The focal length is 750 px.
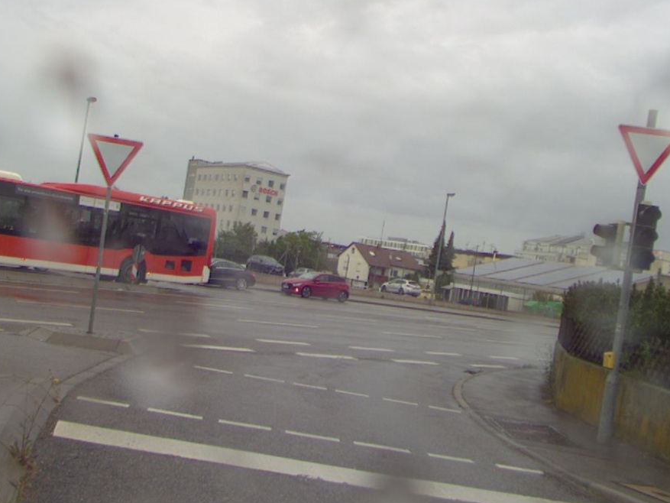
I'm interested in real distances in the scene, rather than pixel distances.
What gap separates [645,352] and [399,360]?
24.9ft

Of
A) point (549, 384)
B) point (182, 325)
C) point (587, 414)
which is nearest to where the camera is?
point (587, 414)

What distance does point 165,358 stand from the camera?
36.4 feet

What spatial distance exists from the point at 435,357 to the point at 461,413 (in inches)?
336

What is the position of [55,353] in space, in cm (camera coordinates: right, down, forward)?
(-358, 125, 948)

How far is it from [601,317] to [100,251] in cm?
1800

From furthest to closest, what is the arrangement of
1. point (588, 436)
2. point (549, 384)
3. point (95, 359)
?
1. point (549, 384)
2. point (588, 436)
3. point (95, 359)

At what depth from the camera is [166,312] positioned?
1919 cm

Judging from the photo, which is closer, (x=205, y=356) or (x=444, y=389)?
(x=205, y=356)

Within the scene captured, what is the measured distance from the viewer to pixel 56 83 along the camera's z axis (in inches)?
424

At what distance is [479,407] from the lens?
40.0 feet

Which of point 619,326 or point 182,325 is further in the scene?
point 182,325

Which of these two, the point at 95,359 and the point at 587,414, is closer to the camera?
the point at 95,359

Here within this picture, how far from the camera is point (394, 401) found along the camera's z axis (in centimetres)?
1116

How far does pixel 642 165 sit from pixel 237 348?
7740 millimetres

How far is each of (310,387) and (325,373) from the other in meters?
1.93

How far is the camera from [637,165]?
10.1m

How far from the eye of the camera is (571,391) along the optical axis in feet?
41.6

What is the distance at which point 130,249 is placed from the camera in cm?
2611

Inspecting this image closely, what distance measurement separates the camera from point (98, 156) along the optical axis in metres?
11.1

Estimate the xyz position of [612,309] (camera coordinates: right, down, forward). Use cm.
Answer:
(422, 87, 1177)

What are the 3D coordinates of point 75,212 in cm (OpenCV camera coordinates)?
(-867, -125, 2467)

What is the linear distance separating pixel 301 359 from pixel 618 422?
5.87m
